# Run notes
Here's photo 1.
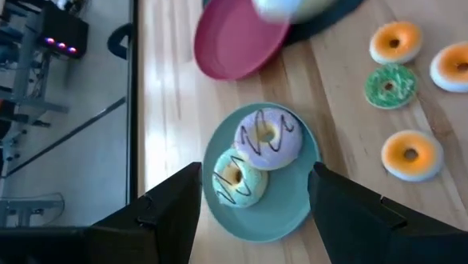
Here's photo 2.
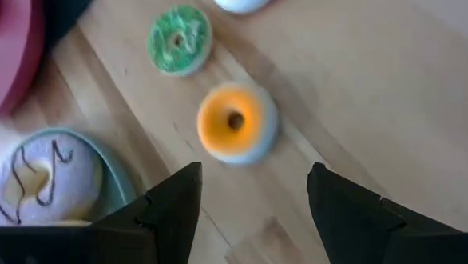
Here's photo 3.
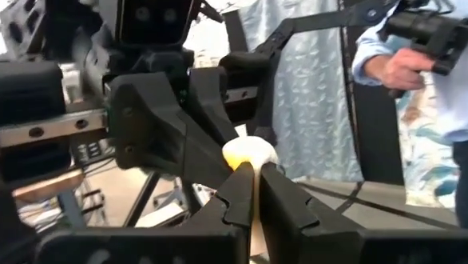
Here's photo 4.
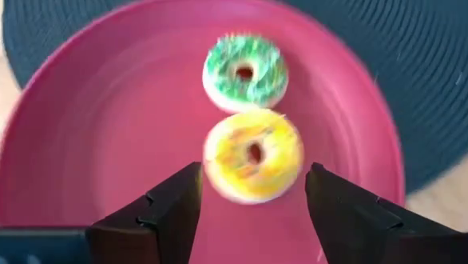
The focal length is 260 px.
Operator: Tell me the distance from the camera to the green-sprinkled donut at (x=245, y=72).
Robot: Depth: 0.141 meters.
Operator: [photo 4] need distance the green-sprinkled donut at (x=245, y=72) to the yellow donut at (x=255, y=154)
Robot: It comes to 0.046 meters.
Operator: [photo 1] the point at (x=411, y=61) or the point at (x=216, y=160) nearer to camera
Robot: The point at (x=411, y=61) sits closer.
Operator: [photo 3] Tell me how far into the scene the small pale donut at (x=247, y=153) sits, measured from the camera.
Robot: Looks like 0.110 meters.
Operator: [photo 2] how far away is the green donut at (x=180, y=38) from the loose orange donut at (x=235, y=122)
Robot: It's about 0.069 meters.
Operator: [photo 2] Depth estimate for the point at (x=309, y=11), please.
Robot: It's roughly 0.153 meters from the lens.
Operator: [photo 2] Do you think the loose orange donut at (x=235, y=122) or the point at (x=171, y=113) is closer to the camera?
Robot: That would be the loose orange donut at (x=235, y=122).
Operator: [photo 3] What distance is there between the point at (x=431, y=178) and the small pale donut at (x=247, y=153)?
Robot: Around 2.217 meters, point to point.
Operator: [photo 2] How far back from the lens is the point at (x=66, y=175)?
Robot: It's about 0.182 meters away.
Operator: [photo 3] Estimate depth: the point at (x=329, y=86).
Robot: Somewhere near 2.072 meters.
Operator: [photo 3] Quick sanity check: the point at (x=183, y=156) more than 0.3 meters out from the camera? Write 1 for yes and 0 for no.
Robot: 0
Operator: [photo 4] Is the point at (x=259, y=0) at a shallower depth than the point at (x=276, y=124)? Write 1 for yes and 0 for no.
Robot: 0
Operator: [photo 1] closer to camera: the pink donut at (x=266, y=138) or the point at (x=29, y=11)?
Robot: The nearer one is the pink donut at (x=266, y=138).
